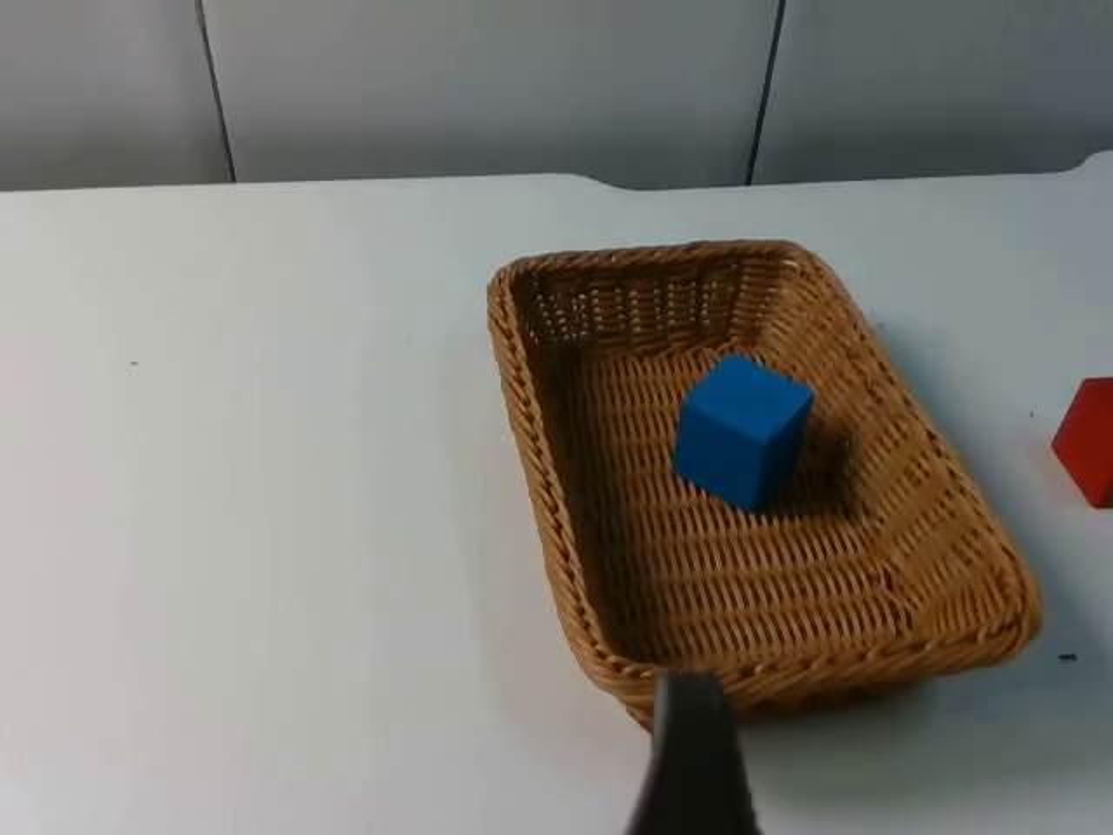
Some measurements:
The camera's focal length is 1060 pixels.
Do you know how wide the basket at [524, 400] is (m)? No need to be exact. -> 0.20
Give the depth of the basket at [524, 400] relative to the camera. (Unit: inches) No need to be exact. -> 21
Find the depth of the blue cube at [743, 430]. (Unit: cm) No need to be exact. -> 51
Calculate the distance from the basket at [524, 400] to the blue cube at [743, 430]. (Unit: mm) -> 107
